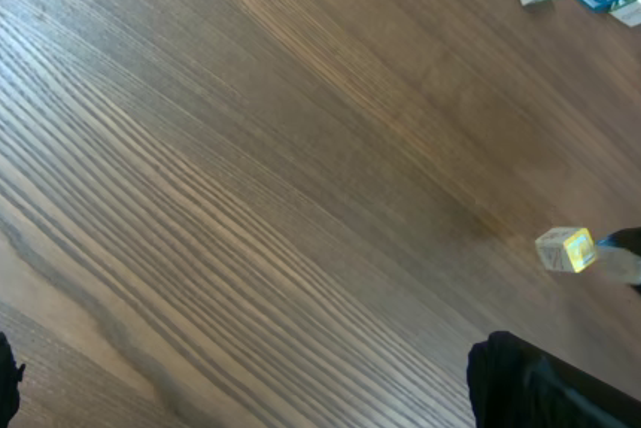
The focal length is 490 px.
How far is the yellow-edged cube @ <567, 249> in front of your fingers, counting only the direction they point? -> 26.5 cm.
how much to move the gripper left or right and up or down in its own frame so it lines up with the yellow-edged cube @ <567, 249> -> 26.3 cm right and 14.9 cm down.
